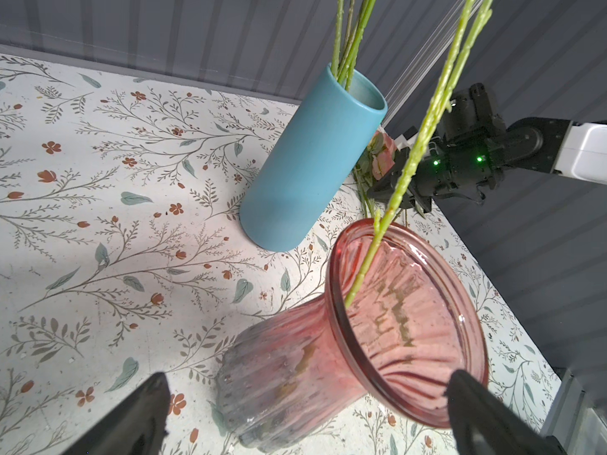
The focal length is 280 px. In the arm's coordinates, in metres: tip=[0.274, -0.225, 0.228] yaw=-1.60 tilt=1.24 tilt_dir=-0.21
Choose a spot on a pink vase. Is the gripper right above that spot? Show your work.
Pink vase: at (427, 324)
Where the gripper would land: (189, 448)
Error right in the image ≈ 0.094 m
Error up in the image ≈ 0.047 m
Image right, in the arm's axes = (cos(yaw), sin(yaw)) = (cos(-1.60), sin(-1.60)) = (-0.029, -1.000)
Image up, in the arm's axes = (-sin(yaw), cos(yaw)) = (1.000, -0.029)
Move = error right × image right + error up × image up = 0.094 × (-0.029, -1.000) + 0.047 × (1.000, -0.029) = (0.044, -0.095) m
Goal = tip + move = (0.274, -0.225) + (0.044, -0.095) = (0.318, -0.320) m
Length of the move = √(0.044² + (-0.095)²) = 0.105 m
Lined up (within 0.02 m)? 0.105 ≥ 0.02, so no
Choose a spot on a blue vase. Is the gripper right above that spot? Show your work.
Blue vase: at (337, 118)
Where the gripper would land: (189, 448)
Error right in the image ≈ 0.035 m
Error up in the image ≈ 0.208 m
Image right, in the arm's axes = (cos(yaw), sin(yaw)) = (cos(-1.60), sin(-1.60)) = (-0.029, -1.000)
Image up, in the arm's axes = (-sin(yaw), cos(yaw)) = (1.000, -0.029)
Move = error right × image right + error up × image up = 0.035 × (-0.029, -1.000) + 0.208 × (1.000, -0.029) = (0.207, -0.041) m
Goal = tip + move = (0.274, -0.225) + (0.207, -0.041) = (0.481, -0.266) m
Length of the move = √(0.207² + (-0.041)²) = 0.211 m
Lined up (within 0.02 m)? 0.211 ≥ 0.02, so no
